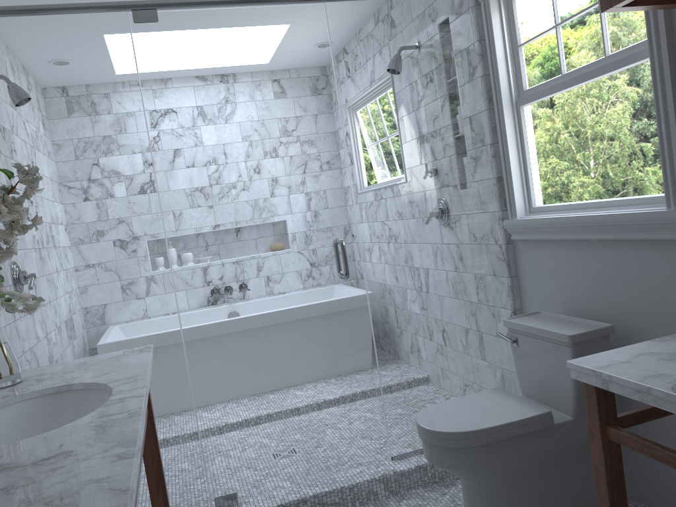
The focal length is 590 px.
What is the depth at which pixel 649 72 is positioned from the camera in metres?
12.5

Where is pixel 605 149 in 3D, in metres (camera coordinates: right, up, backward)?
(5.94, 2.31, -13.03)

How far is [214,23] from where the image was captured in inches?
260

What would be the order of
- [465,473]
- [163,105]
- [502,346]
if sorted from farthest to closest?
[163,105] → [502,346] → [465,473]

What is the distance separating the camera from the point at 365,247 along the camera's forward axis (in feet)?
21.9

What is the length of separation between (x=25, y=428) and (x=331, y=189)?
5.57 metres

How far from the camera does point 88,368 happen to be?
2031 millimetres

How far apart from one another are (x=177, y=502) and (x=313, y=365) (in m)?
1.82

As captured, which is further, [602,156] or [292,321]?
[602,156]

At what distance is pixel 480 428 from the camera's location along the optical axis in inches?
80.6

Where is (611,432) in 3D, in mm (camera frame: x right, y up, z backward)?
(746, -487, -1596)

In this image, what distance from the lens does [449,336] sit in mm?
5523

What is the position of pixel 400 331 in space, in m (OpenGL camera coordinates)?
(0.64, -0.80, -6.05)

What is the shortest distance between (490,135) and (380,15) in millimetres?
4843

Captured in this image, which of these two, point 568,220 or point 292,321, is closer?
point 568,220

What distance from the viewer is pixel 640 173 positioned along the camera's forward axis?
1257cm

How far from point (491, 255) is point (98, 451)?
185 inches

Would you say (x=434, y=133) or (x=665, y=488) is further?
(x=434, y=133)

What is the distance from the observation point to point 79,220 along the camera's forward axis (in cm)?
653

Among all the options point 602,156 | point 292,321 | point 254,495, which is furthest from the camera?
point 602,156

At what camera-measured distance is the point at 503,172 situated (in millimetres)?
2758

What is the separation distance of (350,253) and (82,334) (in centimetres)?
302

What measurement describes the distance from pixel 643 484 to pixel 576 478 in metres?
0.26
